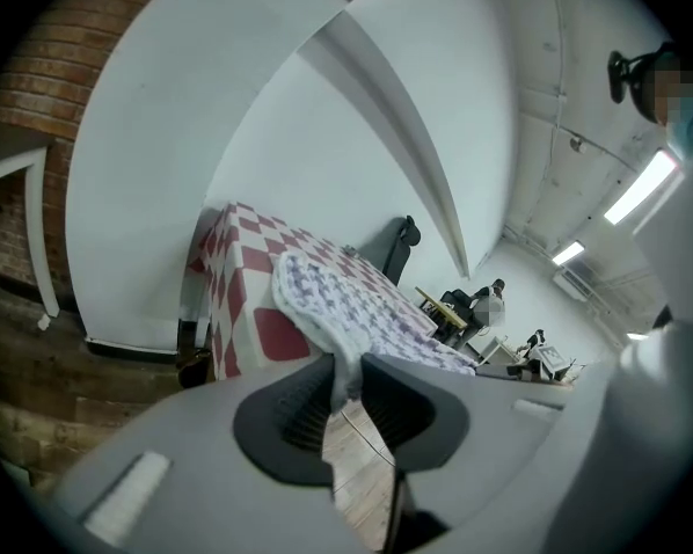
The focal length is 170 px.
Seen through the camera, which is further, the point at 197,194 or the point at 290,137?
the point at 290,137

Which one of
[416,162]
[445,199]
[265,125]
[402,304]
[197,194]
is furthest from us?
[445,199]

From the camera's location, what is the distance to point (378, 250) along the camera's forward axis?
124.8 centimetres

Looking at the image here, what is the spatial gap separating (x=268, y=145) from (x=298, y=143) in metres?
0.115

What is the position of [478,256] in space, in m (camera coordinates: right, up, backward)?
(2.657, 0.386, -3.033)

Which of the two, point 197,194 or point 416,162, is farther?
point 416,162

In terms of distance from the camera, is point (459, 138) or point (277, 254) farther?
point (459, 138)

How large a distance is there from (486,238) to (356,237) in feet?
9.772

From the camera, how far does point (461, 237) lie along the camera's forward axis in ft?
5.783

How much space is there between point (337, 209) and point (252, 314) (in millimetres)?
749

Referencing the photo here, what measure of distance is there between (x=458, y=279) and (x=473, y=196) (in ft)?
9.944

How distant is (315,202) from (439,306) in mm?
1537

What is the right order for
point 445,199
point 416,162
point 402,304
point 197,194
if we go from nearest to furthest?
1. point 197,194
2. point 402,304
3. point 416,162
4. point 445,199

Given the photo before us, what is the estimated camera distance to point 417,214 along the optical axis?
126.4 cm

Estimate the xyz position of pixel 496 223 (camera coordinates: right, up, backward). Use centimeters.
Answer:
(283.7, 98.6, -261.4)

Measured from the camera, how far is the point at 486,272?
12.979 feet

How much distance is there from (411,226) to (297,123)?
885 millimetres

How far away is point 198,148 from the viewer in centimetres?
27.7

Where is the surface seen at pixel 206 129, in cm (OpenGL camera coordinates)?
(-32.8, 34.4, -26.0)

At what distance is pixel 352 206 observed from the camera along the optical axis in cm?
87.9

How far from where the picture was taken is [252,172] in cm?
51.7

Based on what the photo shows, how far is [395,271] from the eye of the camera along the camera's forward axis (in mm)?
1257

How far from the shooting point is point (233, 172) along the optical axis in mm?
478
